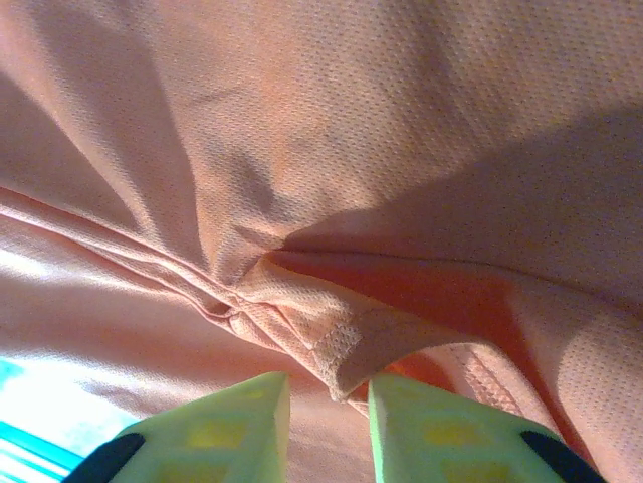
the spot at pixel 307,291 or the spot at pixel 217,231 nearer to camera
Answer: The spot at pixel 307,291
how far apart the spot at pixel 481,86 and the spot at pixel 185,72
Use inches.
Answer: Approximately 3.3 inches
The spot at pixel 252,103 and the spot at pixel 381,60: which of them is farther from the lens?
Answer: The spot at pixel 252,103
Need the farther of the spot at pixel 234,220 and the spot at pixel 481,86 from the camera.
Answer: The spot at pixel 234,220
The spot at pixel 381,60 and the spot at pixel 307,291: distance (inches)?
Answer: Approximately 2.4 inches
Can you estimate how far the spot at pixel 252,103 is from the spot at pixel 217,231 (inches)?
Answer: Approximately 1.7 inches
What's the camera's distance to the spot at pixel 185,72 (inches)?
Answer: Approximately 4.7 inches
